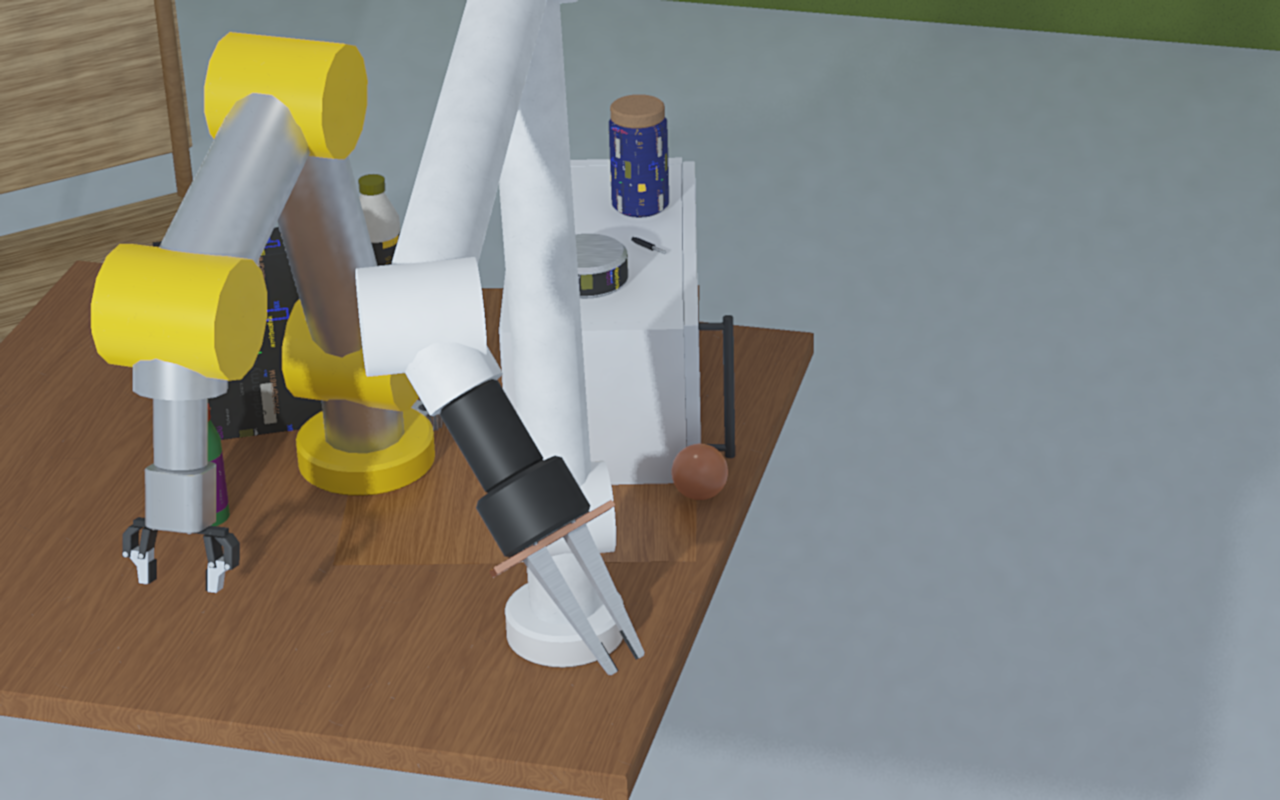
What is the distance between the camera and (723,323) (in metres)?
2.804

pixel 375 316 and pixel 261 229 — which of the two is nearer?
pixel 375 316

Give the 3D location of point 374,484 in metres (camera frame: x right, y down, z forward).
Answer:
(-0.270, 0.086, 2.844)

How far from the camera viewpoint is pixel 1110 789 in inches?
150.80

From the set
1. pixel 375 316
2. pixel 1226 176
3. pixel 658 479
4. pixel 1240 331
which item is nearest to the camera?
pixel 375 316

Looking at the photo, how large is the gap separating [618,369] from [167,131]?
1.815 meters

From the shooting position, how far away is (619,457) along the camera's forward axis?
2.843m

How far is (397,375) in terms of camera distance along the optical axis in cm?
280.1

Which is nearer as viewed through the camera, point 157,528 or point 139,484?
point 157,528

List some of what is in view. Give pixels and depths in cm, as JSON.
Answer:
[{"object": "ball", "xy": [699, 471], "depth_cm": 279.3}]

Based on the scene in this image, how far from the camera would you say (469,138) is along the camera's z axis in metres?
2.220

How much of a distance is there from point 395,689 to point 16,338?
84.0cm

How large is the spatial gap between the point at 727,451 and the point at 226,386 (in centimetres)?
61.3

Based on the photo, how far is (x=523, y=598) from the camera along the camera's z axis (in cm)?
262.4

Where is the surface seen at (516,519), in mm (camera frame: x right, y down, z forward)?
(-93, 90, 2103)

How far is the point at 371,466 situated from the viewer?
2.837m

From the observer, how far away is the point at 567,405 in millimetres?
2496

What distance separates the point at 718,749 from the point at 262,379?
4.042 ft
